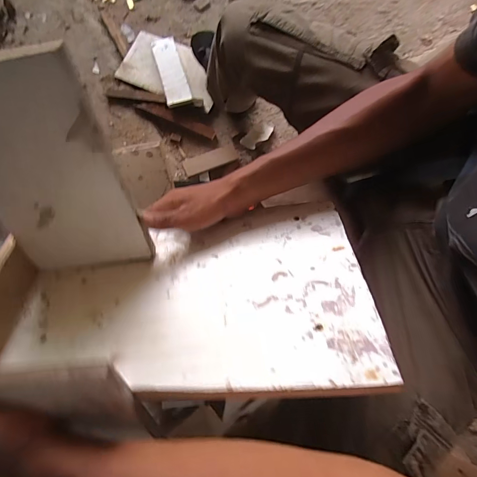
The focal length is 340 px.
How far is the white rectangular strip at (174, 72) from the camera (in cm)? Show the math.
Edges: (162, 38), (181, 105)
True size ≈ 21.7 cm
Size in pixels = √((181 - 162)² + (105 - 38)²) = 70 px
Distance = focal length × true size / size in pixels = 340 × 21.7 / 70 = 105.4 cm
